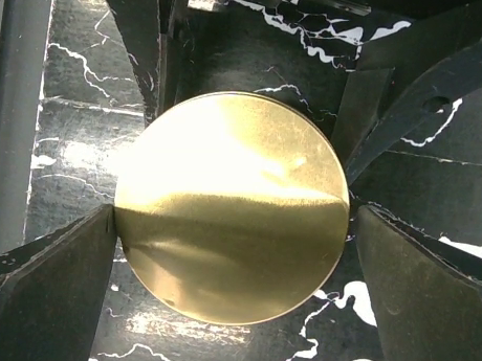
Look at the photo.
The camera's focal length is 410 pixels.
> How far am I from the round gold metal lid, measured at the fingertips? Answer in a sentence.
From the end effector fingertips to the round gold metal lid it is 1.2 cm.
